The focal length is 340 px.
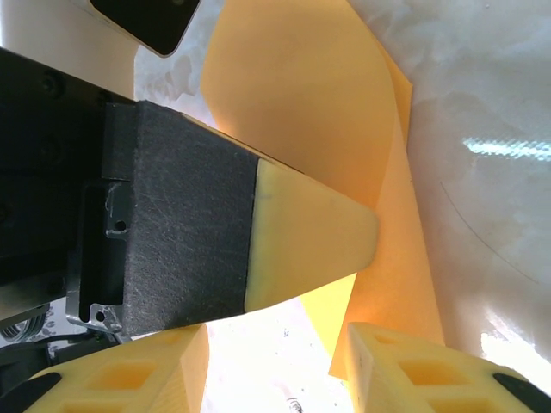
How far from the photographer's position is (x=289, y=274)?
8.1 centimetres

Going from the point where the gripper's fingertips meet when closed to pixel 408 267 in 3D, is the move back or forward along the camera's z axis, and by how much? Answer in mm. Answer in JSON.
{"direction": "forward", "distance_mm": 18}

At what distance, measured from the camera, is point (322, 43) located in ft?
0.439

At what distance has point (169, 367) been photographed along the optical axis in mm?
66

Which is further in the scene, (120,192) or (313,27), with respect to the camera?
(313,27)

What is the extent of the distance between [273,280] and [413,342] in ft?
0.113

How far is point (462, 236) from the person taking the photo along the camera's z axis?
104mm

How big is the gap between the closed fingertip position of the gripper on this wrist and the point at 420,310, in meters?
0.050

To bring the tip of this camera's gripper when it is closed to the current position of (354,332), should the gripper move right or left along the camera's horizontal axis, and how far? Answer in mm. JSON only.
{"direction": "right", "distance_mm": 19}

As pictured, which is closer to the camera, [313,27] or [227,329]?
[313,27]

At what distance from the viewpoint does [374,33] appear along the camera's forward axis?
11.8 cm

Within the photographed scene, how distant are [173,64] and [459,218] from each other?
0.683ft

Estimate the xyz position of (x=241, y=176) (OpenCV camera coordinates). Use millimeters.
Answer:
(-7, -7, 70)

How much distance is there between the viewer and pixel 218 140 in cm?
6.9

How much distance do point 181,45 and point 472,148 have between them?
0.637 ft

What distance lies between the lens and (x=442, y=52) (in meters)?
0.102

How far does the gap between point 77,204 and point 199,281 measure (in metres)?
0.032

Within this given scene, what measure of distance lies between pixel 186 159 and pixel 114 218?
0.025 metres

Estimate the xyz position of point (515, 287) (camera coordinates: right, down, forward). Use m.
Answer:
(0.068, 0.022, 0.095)

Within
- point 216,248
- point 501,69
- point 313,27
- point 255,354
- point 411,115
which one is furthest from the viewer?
point 255,354

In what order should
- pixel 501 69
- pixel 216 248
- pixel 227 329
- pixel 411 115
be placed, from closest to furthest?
pixel 216 248 < pixel 501 69 < pixel 411 115 < pixel 227 329

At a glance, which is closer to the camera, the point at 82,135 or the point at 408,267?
the point at 82,135

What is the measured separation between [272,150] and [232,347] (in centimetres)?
13.3

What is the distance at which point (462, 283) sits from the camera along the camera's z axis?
10.6cm

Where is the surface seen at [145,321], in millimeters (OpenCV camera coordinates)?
(-28, 24, 73)

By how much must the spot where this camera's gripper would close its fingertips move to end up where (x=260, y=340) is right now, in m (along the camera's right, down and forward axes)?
(-0.009, 0.039, 0.100)

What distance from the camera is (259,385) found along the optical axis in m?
0.199
